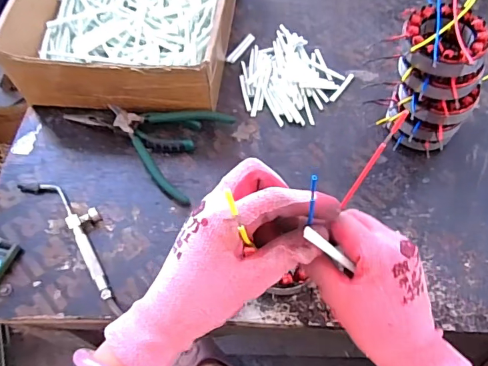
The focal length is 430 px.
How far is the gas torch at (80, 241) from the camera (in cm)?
45.6
